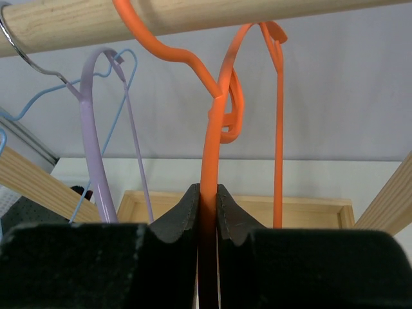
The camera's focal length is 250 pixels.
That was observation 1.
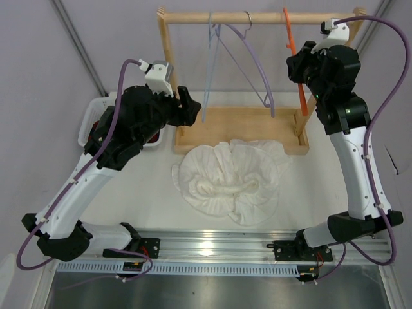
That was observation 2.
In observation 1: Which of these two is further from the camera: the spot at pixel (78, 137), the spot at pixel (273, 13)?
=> spot at pixel (78, 137)
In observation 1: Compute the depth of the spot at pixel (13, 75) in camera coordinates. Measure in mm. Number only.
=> 643
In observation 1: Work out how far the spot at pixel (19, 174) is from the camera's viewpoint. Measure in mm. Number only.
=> 390
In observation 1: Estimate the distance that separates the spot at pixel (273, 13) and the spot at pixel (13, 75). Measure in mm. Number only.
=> 736
